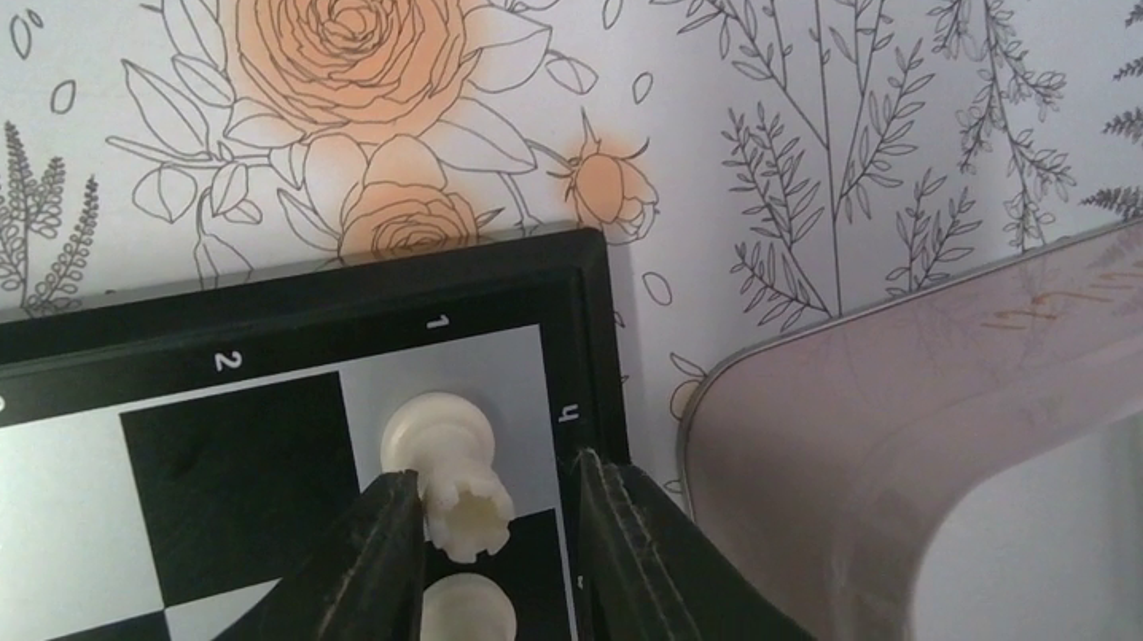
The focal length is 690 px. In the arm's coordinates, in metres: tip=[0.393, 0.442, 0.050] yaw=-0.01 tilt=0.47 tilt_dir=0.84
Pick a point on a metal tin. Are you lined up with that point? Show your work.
Metal tin: pixel (924, 403)
Where the gripper would land: (516, 508)
Offset right in the image ≈ 0.066 m
Offset up in the image ≈ 0.010 m
Image right, in the arm's axes = (cos(yaw), sin(yaw)) = (cos(-0.01), sin(-0.01)) = (1.000, -0.010)
Image up, in the arm's axes = (-sin(yaw), cos(yaw)) = (0.010, 1.000)
Move = offset right × image right + offset up × image up = 0.066 × (1.000, -0.010) + 0.010 × (0.010, 1.000) = (0.066, 0.009) m
Goal = tip + move = (0.393, 0.442) + (0.066, 0.009) = (0.459, 0.451) m
Length of the move = √(0.066² + 0.009²) = 0.067 m
Lined up (within 0.02 m)? 0.067 ≥ 0.02, so no
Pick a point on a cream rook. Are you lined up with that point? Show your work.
Cream rook: pixel (449, 463)
Where the gripper would land: (516, 508)
Offset right in the image ≈ -0.008 m
Offset up in the image ≈ 0.005 m
Image right, in the arm's axes = (cos(yaw), sin(yaw)) = (cos(-0.01), sin(-0.01)) = (1.000, -0.010)
Image up, in the arm's axes = (-sin(yaw), cos(yaw)) = (0.010, 1.000)
Move = offset right × image right + offset up × image up = -0.008 × (1.000, -0.010) + 0.005 × (0.010, 1.000) = (-0.008, 0.005) m
Goal = tip + move = (0.393, 0.442) + (-0.008, 0.005) = (0.385, 0.447) m
Length of the move = √((-0.008)² + 0.005²) = 0.009 m
Lined up (within 0.02 m)? 0.009 < 0.02, so yes
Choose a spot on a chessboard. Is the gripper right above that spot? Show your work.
Chessboard: pixel (223, 309)
Where the gripper would land: (516, 508)
Offset right in the image ≈ -0.038 m
Offset up in the image ≈ 0.027 m
Image right, in the arm's axes = (cos(yaw), sin(yaw)) = (cos(-0.01), sin(-0.01)) = (1.000, -0.010)
Image up, in the arm's axes = (-sin(yaw), cos(yaw)) = (0.010, 1.000)
Move = offset right × image right + offset up × image up = -0.038 × (1.000, -0.010) + 0.027 × (0.010, 1.000) = (-0.038, 0.027) m
Goal = tip + move = (0.393, 0.442) + (-0.038, 0.027) = (0.355, 0.469) m
Length of the move = √((-0.038)² + 0.027²) = 0.047 m
Lined up (within 0.02 m)? 0.047 ≥ 0.02, so no
